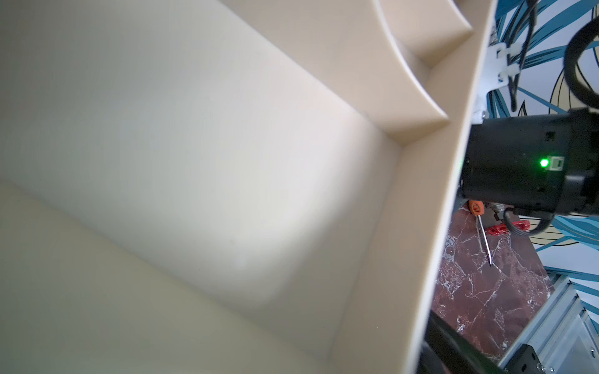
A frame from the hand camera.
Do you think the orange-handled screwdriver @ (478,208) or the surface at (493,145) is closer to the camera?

the surface at (493,145)

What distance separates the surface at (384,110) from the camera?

9.1 centimeters

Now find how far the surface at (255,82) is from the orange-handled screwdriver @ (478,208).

51.6 centimeters

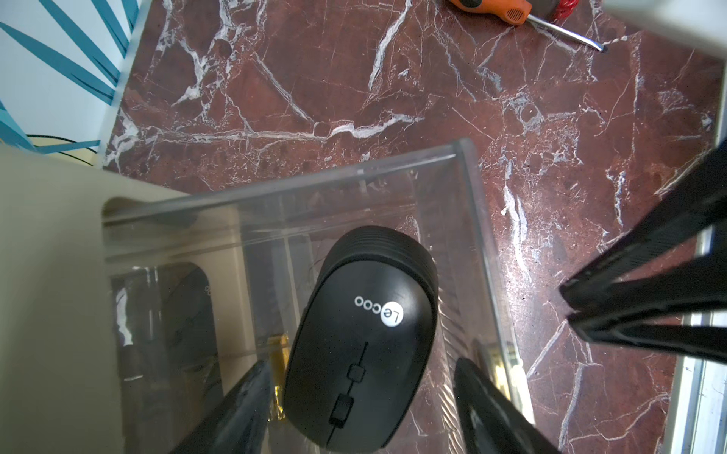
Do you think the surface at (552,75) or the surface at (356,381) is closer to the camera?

the surface at (356,381)

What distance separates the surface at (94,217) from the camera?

7.5 centimeters

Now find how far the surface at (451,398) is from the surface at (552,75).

36.3 centimeters

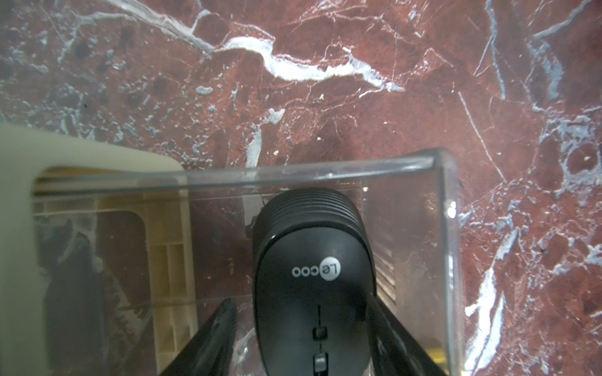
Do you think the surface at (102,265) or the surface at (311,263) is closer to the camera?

the surface at (311,263)

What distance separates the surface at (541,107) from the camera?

13.1 centimeters

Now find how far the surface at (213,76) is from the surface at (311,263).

12.0 centimeters

